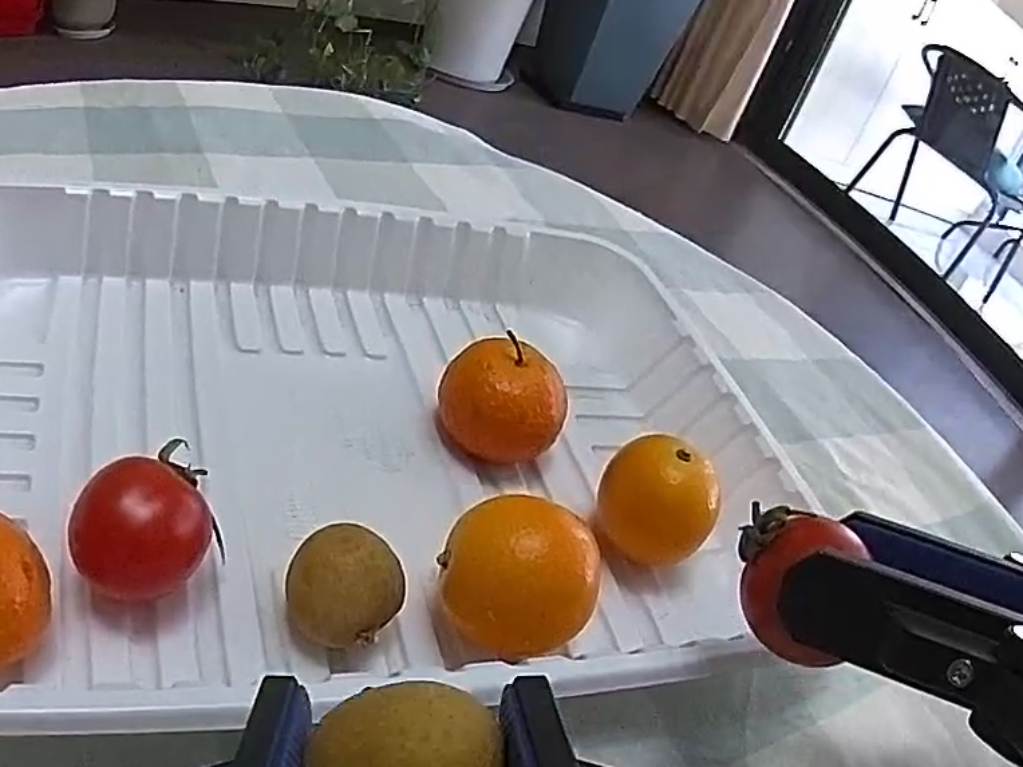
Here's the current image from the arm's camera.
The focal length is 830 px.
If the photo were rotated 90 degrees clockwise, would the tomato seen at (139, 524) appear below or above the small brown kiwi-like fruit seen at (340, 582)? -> Above.
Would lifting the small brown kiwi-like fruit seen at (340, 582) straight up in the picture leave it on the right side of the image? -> No.
